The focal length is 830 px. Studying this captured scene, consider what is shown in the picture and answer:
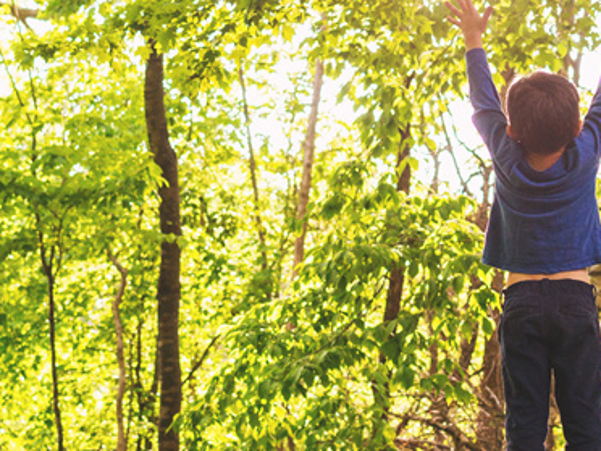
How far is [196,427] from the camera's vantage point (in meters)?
6.02

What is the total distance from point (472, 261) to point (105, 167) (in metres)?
3.96

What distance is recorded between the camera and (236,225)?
12630 millimetres

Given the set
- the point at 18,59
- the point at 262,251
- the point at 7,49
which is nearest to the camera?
the point at 18,59

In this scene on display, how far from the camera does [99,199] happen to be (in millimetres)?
7602

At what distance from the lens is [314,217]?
19.1 feet

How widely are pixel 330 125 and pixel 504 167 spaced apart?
480 inches

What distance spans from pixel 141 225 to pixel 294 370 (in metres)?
4.86

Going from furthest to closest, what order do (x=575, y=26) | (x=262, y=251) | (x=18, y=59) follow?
(x=262, y=251) → (x=18, y=59) → (x=575, y=26)

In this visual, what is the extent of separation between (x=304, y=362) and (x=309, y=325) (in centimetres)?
91

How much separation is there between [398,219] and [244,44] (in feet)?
5.20

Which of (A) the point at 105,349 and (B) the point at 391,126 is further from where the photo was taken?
(A) the point at 105,349

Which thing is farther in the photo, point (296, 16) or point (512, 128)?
point (296, 16)

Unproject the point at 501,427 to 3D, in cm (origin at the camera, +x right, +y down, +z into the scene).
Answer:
(167, 167, 674)

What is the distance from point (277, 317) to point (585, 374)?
10.1ft

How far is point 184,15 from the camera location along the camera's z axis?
4.85 metres

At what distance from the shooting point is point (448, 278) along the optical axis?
519 centimetres

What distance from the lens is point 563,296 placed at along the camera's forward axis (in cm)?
322

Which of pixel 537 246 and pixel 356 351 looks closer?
pixel 537 246

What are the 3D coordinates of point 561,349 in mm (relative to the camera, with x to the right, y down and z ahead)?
(1033, 492, 3216)

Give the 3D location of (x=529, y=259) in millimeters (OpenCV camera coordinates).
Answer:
(924, 137, 3296)

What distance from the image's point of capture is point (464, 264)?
5.06 m

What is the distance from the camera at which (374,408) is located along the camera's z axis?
5.34 meters
